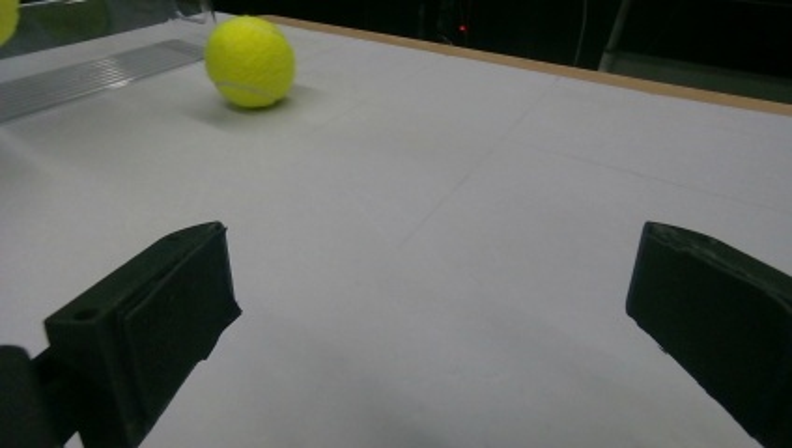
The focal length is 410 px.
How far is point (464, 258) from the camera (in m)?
0.194
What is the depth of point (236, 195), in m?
0.233
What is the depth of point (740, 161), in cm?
26.4
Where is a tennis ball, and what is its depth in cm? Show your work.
Location: (249, 53)
Opposite edges: (206, 62), (294, 62)
Size in the image = 294 − 206 = 88 px
Physical size ≈ 6.2 cm
Distance from the camera = focal length × physical size / size in the image = 410 × 6.2 / 88 = 28.9 cm
